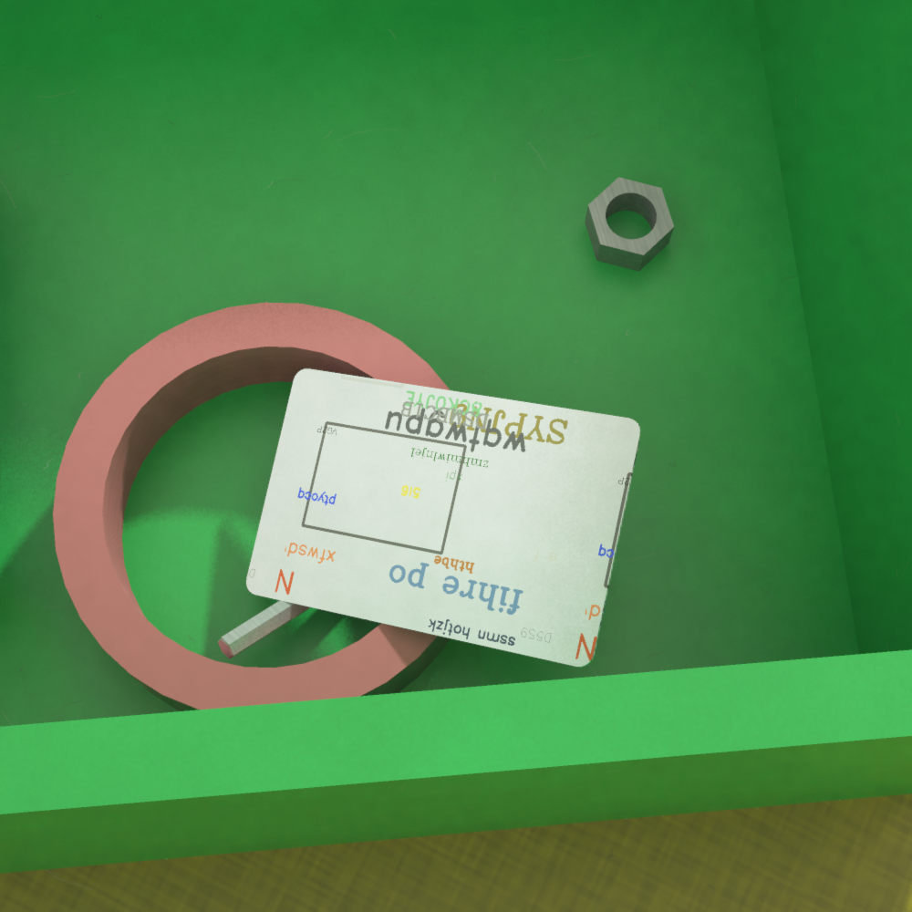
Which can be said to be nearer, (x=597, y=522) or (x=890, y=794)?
(x=597, y=522)

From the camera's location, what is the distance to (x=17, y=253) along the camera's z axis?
0.414 meters

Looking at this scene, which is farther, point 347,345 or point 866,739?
point 347,345

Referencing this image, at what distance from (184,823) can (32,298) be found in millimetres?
166

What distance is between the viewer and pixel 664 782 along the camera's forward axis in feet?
0.985

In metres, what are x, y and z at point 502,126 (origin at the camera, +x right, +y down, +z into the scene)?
(0.012, -0.086, 0.426)

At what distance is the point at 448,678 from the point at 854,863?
102 millimetres

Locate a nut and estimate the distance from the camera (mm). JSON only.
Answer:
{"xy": [638, 203], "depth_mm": 414}

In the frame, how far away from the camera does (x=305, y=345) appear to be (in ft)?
1.251

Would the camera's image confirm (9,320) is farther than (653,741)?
Yes

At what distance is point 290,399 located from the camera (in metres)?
0.381

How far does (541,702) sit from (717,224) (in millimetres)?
191

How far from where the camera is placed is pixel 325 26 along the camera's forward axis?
0.434m

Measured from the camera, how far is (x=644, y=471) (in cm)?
39.8

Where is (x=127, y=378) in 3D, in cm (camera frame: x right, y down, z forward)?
(-7.7, -1.8, 37.8)

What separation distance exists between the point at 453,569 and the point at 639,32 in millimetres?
166

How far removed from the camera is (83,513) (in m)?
0.368

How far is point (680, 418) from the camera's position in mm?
402
